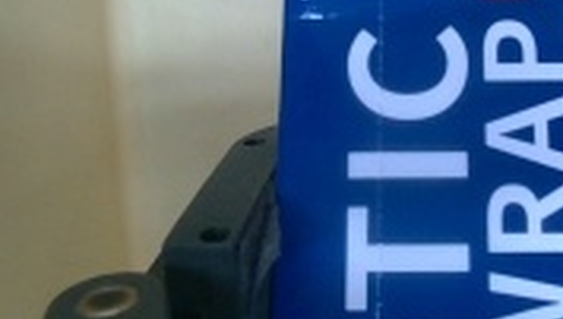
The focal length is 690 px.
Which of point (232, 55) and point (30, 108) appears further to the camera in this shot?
point (232, 55)

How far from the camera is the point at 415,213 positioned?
8.0 centimetres

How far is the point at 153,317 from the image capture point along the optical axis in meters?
0.07

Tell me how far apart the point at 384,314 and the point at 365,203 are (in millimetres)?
13

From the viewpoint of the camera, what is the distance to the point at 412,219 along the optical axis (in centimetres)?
8.0

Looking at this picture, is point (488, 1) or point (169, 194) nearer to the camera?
point (488, 1)

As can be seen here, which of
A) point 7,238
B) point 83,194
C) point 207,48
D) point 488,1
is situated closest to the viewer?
point 488,1

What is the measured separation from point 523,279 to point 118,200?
7.02 inches

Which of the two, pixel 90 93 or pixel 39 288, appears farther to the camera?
pixel 90 93

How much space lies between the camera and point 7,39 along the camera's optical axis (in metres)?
0.16

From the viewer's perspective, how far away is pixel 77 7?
7.97 inches

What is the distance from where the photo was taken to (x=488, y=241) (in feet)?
0.26

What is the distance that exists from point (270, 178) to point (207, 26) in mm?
152

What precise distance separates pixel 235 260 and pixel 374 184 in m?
0.02

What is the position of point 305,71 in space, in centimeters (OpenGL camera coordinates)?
(0.3, 1.1, -8.5)

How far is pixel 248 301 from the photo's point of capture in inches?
2.97

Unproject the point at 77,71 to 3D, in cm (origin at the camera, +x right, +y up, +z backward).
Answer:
(-5.5, 2.5, -20.3)

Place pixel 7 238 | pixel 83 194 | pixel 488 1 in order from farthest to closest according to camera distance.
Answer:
pixel 83 194, pixel 7 238, pixel 488 1

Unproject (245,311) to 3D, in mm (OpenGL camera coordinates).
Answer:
(-3, -16, -75)

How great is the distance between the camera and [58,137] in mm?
191

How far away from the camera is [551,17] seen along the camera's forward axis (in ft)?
0.26

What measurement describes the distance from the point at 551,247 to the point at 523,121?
0.01 meters

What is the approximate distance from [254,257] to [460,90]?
0.03 metres
